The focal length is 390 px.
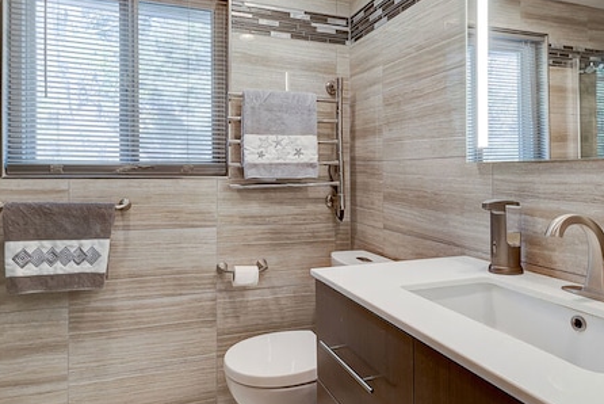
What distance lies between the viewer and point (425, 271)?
120cm

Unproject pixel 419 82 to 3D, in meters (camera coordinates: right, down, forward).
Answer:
(0.48, -0.49, 1.59)

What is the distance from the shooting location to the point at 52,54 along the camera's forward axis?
166 centimetres

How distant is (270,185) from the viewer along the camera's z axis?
195 centimetres

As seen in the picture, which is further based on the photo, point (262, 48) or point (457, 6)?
point (262, 48)

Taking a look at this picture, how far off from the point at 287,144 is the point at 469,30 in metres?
0.92

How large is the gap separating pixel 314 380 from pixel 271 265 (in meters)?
0.66

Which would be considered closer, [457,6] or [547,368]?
[547,368]

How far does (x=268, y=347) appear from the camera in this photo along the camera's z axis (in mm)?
1675

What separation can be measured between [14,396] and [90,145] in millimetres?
1093

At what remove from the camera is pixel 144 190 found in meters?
1.78

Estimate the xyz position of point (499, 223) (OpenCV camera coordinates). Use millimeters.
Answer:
(570, 58, 1166)

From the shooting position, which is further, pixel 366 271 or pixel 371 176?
pixel 371 176

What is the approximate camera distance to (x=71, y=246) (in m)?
1.62

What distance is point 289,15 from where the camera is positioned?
1990 mm

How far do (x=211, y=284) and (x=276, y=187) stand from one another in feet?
1.86

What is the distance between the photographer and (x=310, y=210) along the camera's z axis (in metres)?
2.09

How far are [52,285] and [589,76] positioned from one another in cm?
195

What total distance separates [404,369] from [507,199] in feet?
2.13

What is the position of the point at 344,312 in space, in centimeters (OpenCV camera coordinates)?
(11, 29, 106)

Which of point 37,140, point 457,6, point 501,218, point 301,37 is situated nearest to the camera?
point 501,218

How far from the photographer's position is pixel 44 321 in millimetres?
1689

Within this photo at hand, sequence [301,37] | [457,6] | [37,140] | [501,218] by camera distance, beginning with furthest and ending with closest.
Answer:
[301,37], [37,140], [457,6], [501,218]
